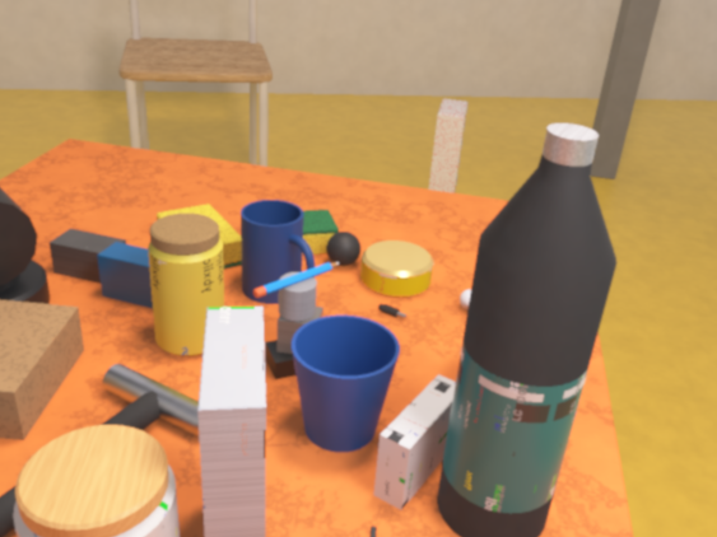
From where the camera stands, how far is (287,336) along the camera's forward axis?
69.5 cm

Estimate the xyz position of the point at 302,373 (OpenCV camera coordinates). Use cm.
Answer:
(-4.4, 8.4, 58.6)

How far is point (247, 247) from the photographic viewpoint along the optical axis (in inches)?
31.20

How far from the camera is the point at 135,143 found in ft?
7.275

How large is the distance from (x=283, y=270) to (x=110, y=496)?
41.2cm

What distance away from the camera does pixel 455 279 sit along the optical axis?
2.926ft

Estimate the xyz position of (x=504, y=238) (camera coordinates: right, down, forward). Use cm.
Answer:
(9.0, -1.8, 44.3)

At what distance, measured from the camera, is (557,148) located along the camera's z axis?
42.1 centimetres

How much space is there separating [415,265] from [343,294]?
0.297ft

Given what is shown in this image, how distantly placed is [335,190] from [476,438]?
0.656m

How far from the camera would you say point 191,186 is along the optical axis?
108.0 centimetres

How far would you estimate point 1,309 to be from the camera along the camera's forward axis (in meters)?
0.685

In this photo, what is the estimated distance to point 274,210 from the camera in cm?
83.1

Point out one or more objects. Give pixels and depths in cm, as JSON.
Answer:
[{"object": "mug", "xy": [271, 246], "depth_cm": 78.1}, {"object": "can", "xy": [396, 269], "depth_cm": 83.3}]
